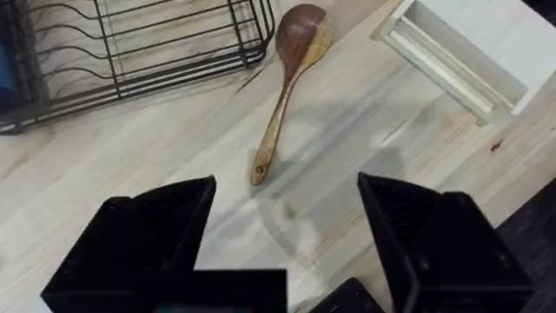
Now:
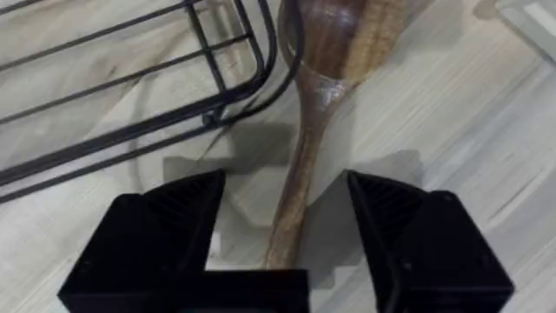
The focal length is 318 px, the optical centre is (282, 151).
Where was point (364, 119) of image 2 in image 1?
[313, 83]
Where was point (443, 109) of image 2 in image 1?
[354, 82]
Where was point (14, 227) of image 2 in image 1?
[140, 121]
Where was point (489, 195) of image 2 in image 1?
[380, 128]
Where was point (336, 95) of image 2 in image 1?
[299, 69]
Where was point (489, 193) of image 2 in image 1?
[380, 127]
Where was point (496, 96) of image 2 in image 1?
[382, 77]
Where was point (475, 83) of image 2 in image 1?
[371, 70]
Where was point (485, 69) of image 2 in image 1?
[376, 64]
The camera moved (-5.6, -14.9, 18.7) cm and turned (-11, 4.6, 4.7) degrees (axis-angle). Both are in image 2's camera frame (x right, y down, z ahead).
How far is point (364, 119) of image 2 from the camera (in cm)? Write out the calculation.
Same point in image 1: (313, 83)
Lens distortion: small
Corrected for the turn = (313, 83) rotated by (11, -4.6, -4.7) degrees = (280, 15)
Parallax in y = 15 − 119 = -104 px
Pixels from centre = 15 − 151 = -136 px
Depth = (focal length × move down − pixels from centre × move ahead) ÷ parallax = (318 × (-14.9) − (-136) × 18.7) ÷ (-104) = (-4738.2 − (-2543.2)) ÷ (-104) = -2195 ÷ (-104) = 21.1 cm
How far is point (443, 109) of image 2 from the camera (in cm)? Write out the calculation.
Same point in image 1: (354, 82)
Lens distortion: small
Corrected for the turn = (354, 82) rotated by (11, -4.6, -4.7) degrees = (323, 11)
Parallax in x = 323 − 443 = -120 px
Pixels from centre = 323 − 282 = 41 px
Depth = (focal length × move right − pixels from centre × move ahead) ÷ parallax = (318 × (-5.6) − 41 × 18.7) ÷ (-120) = (-1780.8 − 766.7) ÷ (-120) = -2547.5 ÷ (-120) = 21.2 cm
